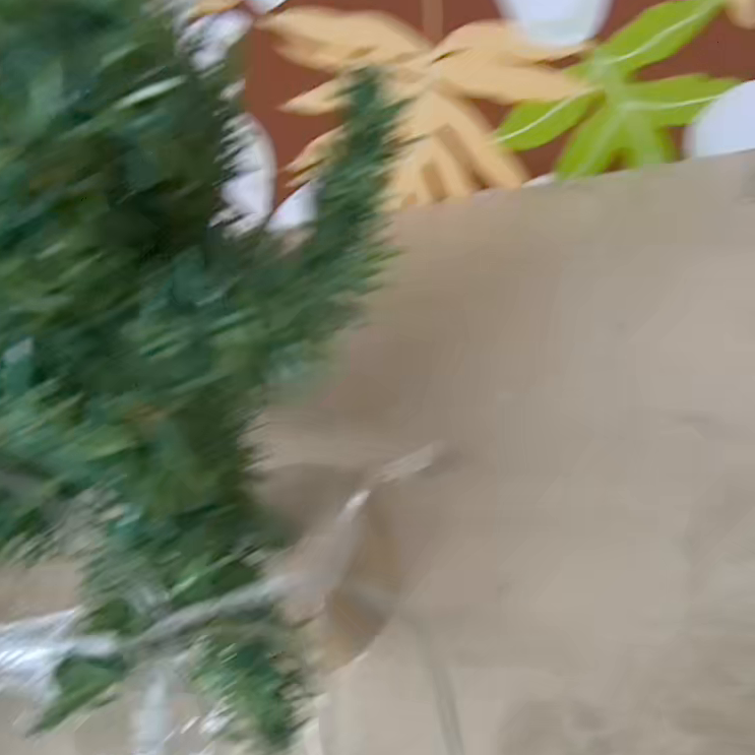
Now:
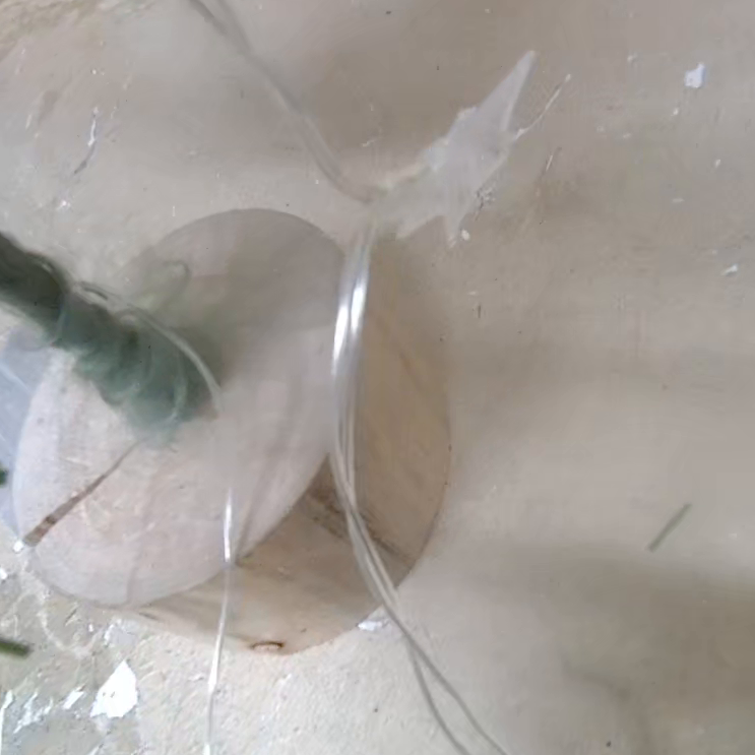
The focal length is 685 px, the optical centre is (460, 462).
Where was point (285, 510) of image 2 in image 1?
[337, 584]
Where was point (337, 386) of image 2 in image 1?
[355, 534]
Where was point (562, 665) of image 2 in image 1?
[455, 657]
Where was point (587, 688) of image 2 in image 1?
[466, 664]
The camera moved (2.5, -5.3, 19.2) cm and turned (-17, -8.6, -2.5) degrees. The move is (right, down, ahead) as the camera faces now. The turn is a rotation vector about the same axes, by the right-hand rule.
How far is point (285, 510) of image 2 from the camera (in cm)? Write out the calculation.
Same point in image 1: (337, 584)
Lens distortion: small, but non-square pixels can throw off triangulation
Estimated depth: about 13.0 cm
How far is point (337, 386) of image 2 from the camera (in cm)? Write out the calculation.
Same point in image 1: (355, 534)
Lens distortion: small
Corrected for the turn = (355, 534) rotated by (17, 8.6, 2.5) degrees = (460, 326)
Parallax in x = 460 - 337 = 123 px
Pixels from centre = 460 - 460 = 0 px
Depth = (focal length * move right - pixels from centre * move ahead) / parallax = (685 * 2.5 - 0 * 19.2) / 123 = (1712.5 - 0) / 123 = 1712.5 / 123 = 13.9 cm
